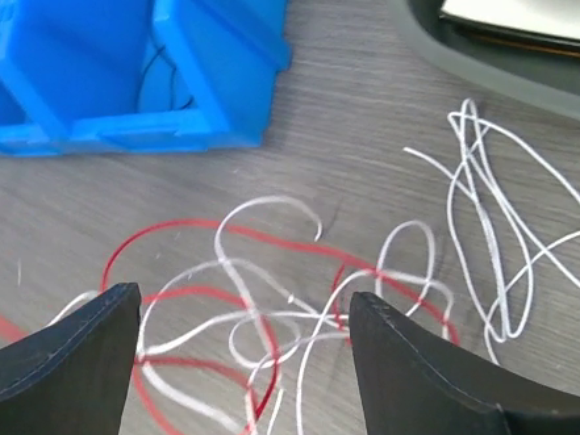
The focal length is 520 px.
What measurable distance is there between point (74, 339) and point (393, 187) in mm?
220

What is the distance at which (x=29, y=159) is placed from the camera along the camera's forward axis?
0.47 m

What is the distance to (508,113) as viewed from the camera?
0.27 meters

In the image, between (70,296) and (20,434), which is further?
(70,296)

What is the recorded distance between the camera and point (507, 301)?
9.87 inches

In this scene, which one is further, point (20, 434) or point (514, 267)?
point (514, 267)

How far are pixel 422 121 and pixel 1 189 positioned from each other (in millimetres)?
400

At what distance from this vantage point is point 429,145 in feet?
0.94

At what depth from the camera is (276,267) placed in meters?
0.32

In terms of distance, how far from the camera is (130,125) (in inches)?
12.77

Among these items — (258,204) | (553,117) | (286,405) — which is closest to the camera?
(553,117)

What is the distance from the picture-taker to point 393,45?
1.008ft

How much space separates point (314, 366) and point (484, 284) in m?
0.10

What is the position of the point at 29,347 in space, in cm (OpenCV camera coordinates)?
(-4.8, 2.4, 9.1)

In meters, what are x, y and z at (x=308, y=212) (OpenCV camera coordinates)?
(0.011, -0.003, 0.313)

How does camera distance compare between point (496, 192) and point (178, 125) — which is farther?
point (178, 125)

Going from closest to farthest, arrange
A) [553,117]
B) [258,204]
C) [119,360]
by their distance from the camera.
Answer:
[119,360] → [553,117] → [258,204]

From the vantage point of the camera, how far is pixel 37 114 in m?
0.34

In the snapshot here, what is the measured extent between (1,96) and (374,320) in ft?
1.51

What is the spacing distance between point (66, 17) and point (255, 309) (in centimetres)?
23.6

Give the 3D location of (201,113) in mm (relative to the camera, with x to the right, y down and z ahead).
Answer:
(-50, -59, 293)

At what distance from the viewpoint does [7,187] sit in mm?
476

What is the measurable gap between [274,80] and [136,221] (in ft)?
0.48
